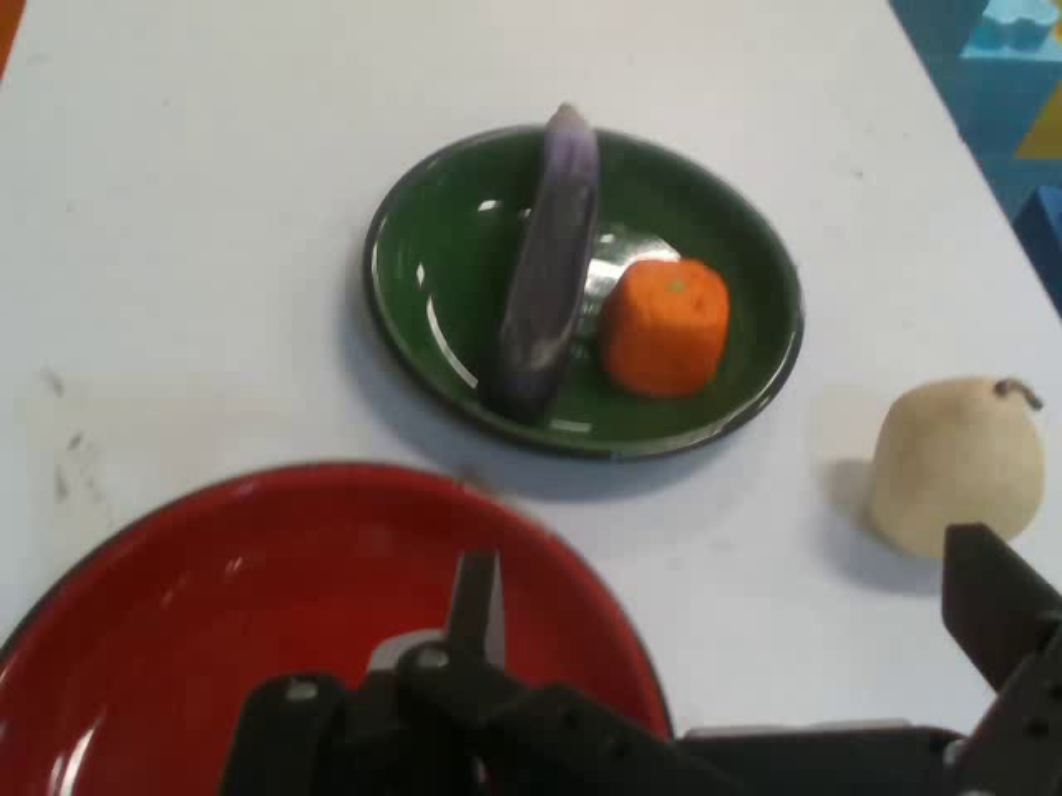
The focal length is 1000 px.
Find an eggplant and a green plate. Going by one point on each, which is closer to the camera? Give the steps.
Eggplant: pixel (543, 299), depth ~ 47.7 cm
Green plate: pixel (448, 224), depth ~ 54.5 cm
Compare the depths: 47.7 < 54.5
Closer: eggplant
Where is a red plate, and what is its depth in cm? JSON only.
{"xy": [263, 576], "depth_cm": 40.8}
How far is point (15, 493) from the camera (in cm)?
42.0
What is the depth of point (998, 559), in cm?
15.6
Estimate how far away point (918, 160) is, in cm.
65.8
